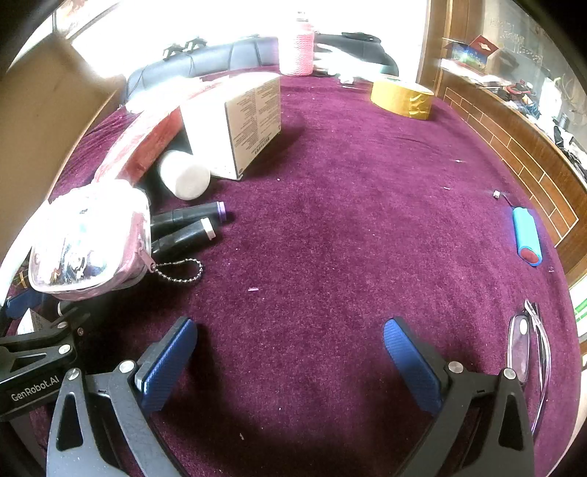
<question>How far away from the viewer does the surface at column 285, row 86 sit?</question>
<answer>350 mm</answer>
<question>If I drew a straight line from the surface at column 117, row 157 to the surface at column 187, row 335, how long would it be?</question>
<answer>162 mm</answer>
<question>Tell me the distance from the camera to the surface at column 187, row 335.</question>
<answer>96 mm</answer>
<question>Would the surface at column 293, row 159 be more than 100 mm from the camera in this shot? (yes/no)</question>
<answer>yes</answer>
<question>Could you estimate how far the surface at column 249, row 150 is from the camera?</question>
<answer>181 mm</answer>
<question>the depth at the surface at column 224, row 238?</question>
<answer>147 mm</answer>
